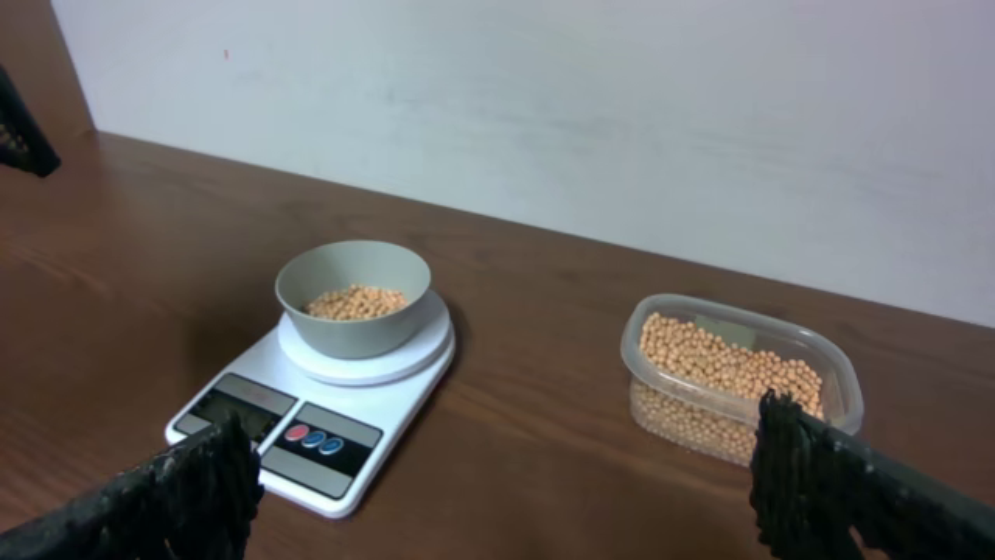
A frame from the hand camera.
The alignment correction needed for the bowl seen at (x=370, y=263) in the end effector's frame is 0.11 m to the left and 0.10 m down.
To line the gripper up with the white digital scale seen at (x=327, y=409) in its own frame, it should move 0.12 m to the left and 0.16 m down.
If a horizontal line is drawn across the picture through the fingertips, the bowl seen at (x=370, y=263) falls above it.
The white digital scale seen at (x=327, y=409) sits 0.30 m from the gripper's fingertips.
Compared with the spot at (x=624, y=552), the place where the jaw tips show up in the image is higher.
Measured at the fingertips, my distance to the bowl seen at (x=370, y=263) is 0.37 m.
